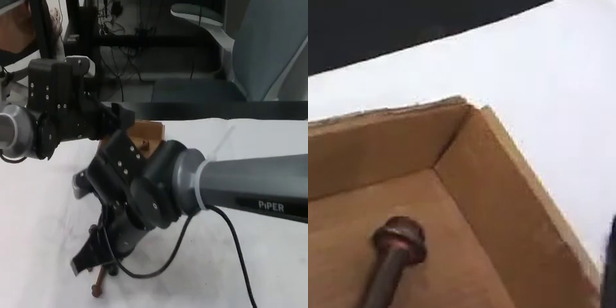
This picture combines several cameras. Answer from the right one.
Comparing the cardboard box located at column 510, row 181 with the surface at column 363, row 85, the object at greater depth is the surface at column 363, row 85.
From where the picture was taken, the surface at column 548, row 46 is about 36 centimetres away.
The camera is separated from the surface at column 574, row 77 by 35 centimetres.
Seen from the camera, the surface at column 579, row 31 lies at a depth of 38 centimetres.
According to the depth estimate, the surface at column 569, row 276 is 11 centimetres from the camera.
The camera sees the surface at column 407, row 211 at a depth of 26 centimetres.
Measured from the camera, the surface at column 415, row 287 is 24 centimetres away.
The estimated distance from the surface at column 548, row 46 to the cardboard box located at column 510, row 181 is 14 centimetres.
